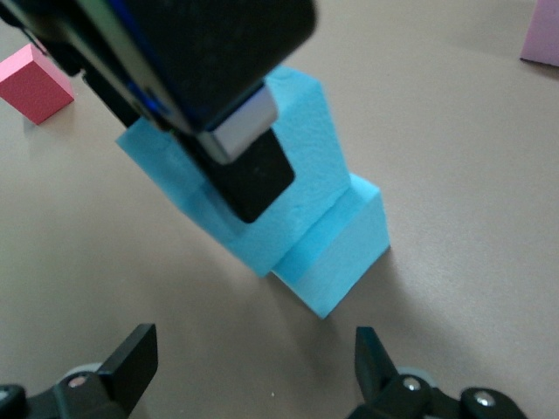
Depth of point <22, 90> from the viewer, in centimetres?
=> 38.9 centimetres
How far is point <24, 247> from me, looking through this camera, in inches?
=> 12.1 inches
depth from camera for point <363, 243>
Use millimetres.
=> 170 millimetres
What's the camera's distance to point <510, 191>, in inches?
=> 7.5 inches
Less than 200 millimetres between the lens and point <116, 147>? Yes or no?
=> no
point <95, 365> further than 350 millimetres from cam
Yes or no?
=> no
